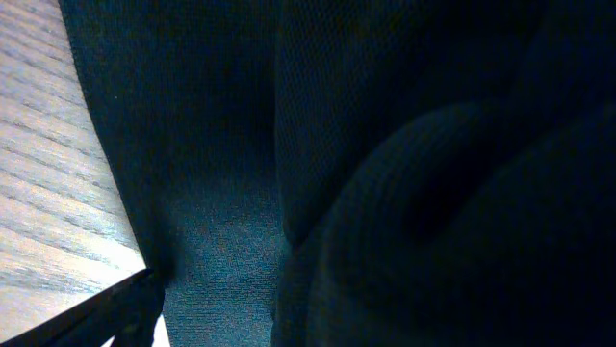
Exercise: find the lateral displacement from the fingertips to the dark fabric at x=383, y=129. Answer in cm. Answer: Just about 2.0 cm to the right.
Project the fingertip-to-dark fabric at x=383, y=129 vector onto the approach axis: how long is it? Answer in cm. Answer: Around 0.8 cm to go.
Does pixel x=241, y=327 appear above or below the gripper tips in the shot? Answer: In the shot, pixel x=241, y=327 is below the gripper tips.
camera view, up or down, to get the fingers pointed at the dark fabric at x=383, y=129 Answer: Direction: up.
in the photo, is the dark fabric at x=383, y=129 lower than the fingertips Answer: No.
